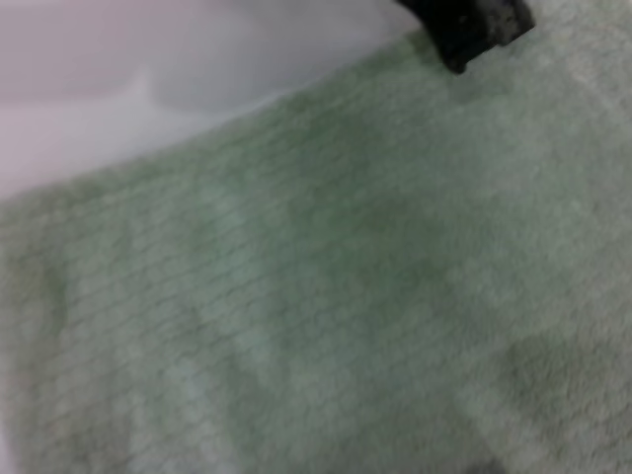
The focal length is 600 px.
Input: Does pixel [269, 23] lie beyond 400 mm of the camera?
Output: Nope
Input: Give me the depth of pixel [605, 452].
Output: ~25.4 cm
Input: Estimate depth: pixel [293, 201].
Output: ~28.2 cm
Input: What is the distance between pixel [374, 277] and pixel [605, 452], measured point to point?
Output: ~12.1 cm
